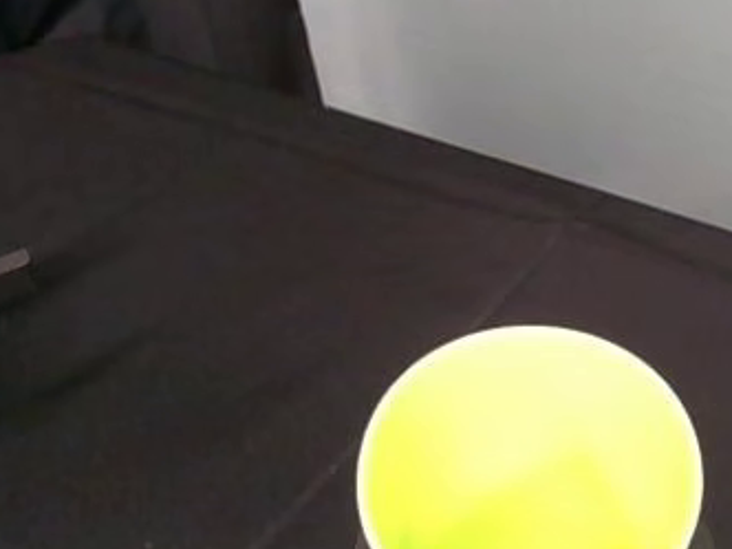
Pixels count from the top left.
Operator: How far off is the yellow-green cup at (525,521) from the spot at (241,106) (cm)? No need to be exact. Leave out the unit.
Robot: 54
Operator: what depth is the yellow-green cup at (525,521) at
[cm] No need to be exact. Leave out the unit.
Robot: 19
Operator: Camera-to-spot at (567,499) range (cm)? No need to be exact. Leave out the unit.
Robot: 18
Operator: Which object has the greater depth, the spot at (314,481) or the spot at (208,73)?
Robot: spot at (208,73)
Operator: is the camera less than 30 centimeters away from the spot at (580,263)
Robot: No
